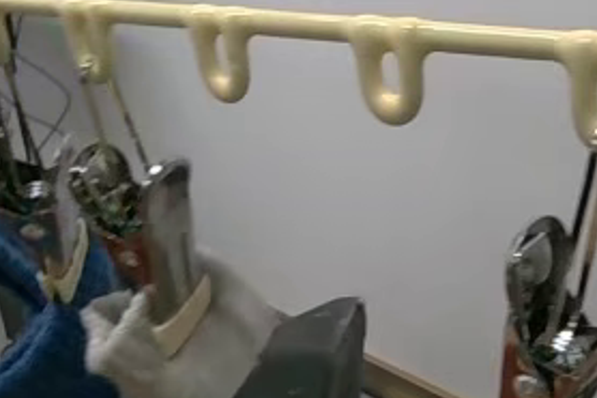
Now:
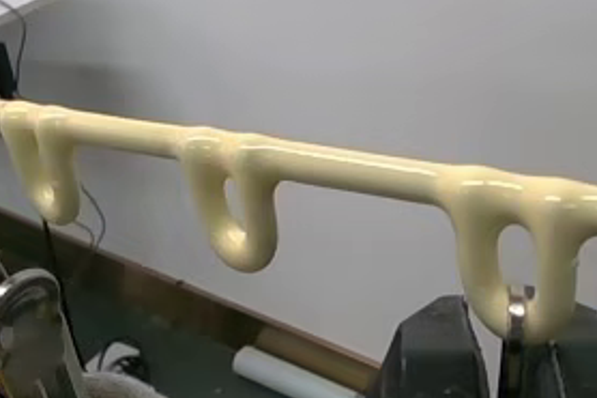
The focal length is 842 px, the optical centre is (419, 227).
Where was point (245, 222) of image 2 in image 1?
moved
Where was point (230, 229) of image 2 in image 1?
moved
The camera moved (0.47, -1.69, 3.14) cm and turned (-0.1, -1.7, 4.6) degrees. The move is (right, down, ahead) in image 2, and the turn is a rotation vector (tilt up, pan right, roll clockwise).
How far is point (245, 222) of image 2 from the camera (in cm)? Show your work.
Same point in image 1: it moved, so can't triangulate
Estimated depth ≈ 9.7 cm
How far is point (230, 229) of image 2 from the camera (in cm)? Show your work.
Same point in image 1: it moved, so can't triangulate
Estimated depth ≈ 9.9 cm
